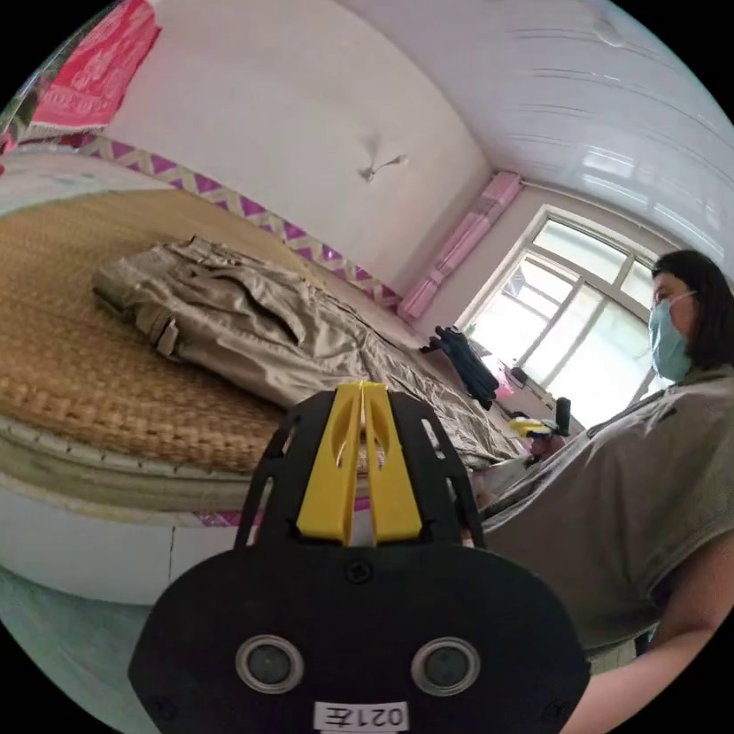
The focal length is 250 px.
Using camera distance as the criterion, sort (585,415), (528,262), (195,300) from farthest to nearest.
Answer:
1. (528,262)
2. (585,415)
3. (195,300)

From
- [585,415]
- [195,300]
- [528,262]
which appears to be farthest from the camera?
[528,262]

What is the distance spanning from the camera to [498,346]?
2.860 meters

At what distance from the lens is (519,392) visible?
2.372 m

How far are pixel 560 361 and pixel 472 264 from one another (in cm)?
166.8

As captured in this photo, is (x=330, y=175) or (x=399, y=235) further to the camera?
(x=399, y=235)

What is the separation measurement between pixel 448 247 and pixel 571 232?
1718 mm

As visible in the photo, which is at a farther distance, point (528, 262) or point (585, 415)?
point (528, 262)

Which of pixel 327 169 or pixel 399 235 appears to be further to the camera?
pixel 399 235

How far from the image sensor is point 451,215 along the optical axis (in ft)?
10.046

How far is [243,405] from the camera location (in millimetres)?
255

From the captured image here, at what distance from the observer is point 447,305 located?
3.178 meters

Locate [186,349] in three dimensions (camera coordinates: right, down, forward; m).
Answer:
(-0.202, -0.022, 0.238)

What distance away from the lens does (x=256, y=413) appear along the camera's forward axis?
257mm

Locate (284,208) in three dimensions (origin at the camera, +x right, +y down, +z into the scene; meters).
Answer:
(-0.806, -1.570, 2.130)

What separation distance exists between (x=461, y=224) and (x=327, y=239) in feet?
6.069

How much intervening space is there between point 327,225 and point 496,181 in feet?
8.195

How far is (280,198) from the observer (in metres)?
2.044

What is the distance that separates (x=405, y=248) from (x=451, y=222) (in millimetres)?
834

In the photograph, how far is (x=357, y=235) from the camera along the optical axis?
2.706m

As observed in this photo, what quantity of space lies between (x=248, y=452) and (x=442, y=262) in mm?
3427

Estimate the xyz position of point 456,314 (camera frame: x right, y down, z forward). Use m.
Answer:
(1.151, -0.686, 3.089)

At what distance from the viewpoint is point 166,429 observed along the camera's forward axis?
0.526 feet
